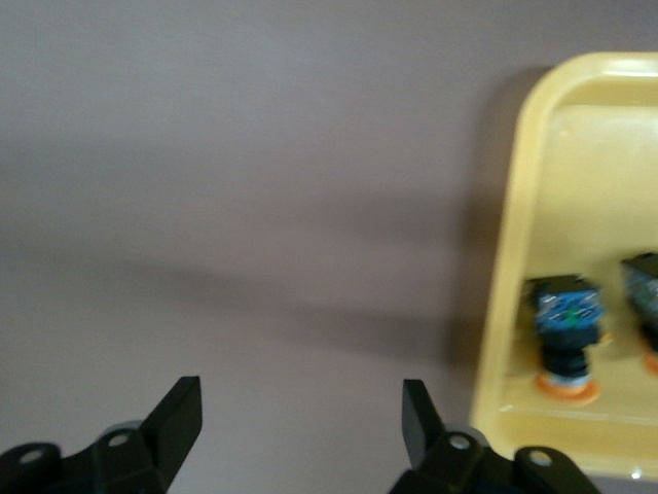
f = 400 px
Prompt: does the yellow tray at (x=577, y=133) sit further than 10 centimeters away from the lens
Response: Yes

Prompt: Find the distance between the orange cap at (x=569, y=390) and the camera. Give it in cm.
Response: I'd estimate 26.0 centimeters.

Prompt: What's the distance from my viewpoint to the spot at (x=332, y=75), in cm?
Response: Somewhere near 23.7 centimeters.

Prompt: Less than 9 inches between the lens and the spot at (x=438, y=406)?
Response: No

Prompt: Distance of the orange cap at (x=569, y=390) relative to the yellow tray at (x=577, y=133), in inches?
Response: It comes to 6.5 inches.

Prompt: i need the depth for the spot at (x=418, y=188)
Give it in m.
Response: Close to 0.252 meters.

